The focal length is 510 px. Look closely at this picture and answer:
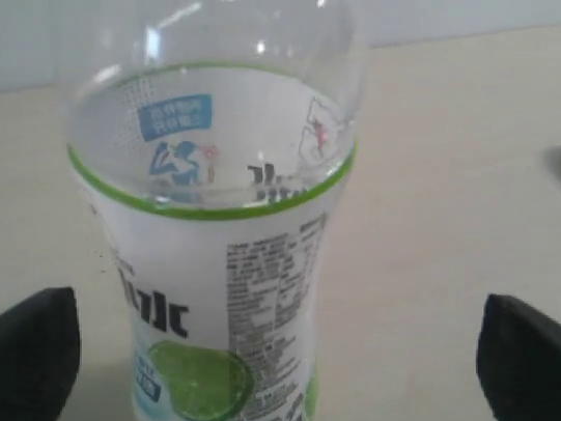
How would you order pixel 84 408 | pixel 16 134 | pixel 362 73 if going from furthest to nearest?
pixel 362 73
pixel 16 134
pixel 84 408

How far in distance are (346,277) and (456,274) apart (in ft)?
0.20

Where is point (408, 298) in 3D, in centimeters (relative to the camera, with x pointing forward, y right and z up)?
(26.1, 6.4, -4.4)

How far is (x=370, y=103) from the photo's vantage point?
0.42m

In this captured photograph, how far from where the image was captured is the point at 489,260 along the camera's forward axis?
0.28 meters

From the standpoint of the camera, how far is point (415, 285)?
0.878 ft

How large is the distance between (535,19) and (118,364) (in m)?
0.56

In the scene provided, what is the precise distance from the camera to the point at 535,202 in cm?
32.8

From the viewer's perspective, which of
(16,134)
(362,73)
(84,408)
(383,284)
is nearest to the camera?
(84,408)

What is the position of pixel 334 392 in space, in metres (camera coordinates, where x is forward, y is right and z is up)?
(0.219, 0.023, -0.076)

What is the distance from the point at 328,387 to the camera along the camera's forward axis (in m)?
0.22

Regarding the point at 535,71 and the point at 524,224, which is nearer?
the point at 524,224

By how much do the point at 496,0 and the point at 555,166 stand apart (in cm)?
24.5

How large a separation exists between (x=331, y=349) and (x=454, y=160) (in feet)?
0.62

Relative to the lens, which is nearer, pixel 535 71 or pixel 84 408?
pixel 84 408

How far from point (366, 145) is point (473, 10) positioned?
25.5cm

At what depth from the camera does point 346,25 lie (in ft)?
1.59

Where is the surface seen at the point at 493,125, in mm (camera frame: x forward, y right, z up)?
(402, 167, 67)

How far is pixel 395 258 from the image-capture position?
28.2cm

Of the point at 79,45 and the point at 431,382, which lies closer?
the point at 431,382

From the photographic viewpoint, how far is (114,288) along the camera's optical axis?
258 mm

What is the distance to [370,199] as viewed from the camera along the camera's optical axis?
0.32 metres

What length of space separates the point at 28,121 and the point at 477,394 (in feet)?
1.12
